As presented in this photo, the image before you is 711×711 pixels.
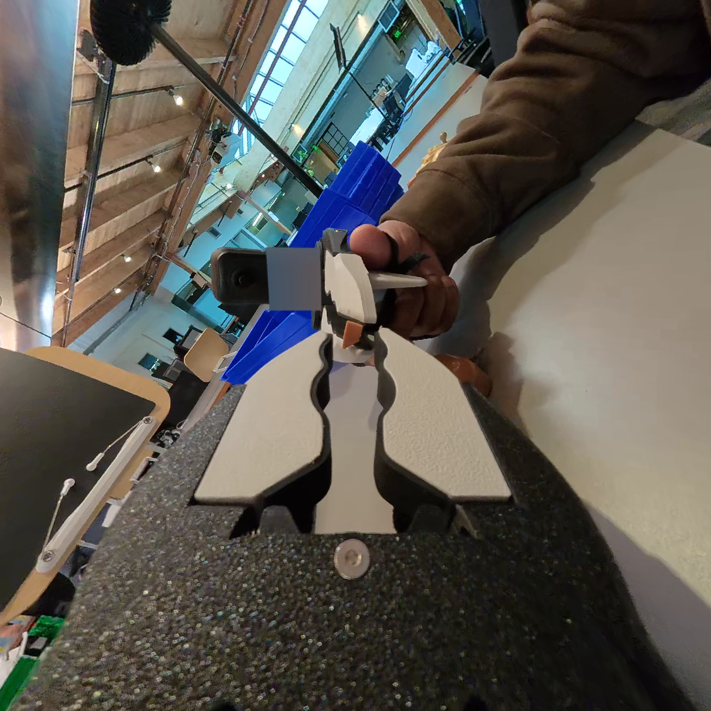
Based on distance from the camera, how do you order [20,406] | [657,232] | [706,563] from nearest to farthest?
[706,563] → [657,232] → [20,406]

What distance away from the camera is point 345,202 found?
0.644m

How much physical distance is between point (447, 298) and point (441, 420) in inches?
6.73

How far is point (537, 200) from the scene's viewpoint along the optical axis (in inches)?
11.42

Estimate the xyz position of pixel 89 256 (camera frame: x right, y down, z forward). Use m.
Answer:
(-4.253, -1.580, 4.775)

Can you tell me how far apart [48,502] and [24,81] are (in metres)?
2.858

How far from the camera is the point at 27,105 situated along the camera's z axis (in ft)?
6.304

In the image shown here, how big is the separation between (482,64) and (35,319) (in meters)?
4.879

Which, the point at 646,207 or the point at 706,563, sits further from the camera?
the point at 646,207

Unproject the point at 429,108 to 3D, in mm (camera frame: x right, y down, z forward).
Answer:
(442, -1484, 1794)

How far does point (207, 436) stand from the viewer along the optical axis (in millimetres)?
77

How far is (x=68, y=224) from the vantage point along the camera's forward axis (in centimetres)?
385.2

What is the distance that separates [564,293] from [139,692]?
0.259 metres

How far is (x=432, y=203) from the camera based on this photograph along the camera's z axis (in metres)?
0.262

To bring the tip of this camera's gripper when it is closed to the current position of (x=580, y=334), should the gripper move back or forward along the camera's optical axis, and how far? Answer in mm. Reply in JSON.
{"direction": "forward", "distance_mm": 39}

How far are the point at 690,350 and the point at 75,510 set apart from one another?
62.8cm

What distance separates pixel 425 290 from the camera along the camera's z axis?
226 mm

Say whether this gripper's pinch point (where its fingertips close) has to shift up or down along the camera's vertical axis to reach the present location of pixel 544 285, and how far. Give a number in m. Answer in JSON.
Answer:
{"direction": "up", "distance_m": 0.044}

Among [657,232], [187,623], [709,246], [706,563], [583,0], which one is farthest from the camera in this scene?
[583,0]

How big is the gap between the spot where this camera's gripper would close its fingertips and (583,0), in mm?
302

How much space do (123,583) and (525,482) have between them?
0.079 meters

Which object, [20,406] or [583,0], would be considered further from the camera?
[20,406]

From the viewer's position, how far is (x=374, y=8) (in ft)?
15.332

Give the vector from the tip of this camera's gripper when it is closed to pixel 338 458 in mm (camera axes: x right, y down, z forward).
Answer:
(-17, 115, 161)

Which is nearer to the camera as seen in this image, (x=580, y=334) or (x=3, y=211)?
(x=580, y=334)

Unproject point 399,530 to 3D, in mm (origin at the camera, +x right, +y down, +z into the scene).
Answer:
(29, 117, 200)

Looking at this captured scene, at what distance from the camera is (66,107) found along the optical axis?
1.948m
